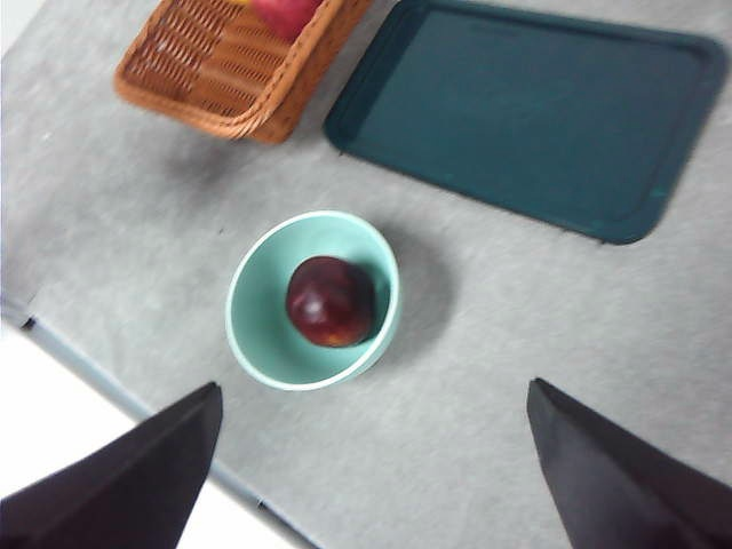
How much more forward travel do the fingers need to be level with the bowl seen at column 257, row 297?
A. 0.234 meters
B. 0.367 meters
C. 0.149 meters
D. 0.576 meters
A
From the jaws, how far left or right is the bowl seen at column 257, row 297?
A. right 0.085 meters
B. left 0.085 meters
B
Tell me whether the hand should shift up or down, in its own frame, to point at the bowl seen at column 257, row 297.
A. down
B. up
A
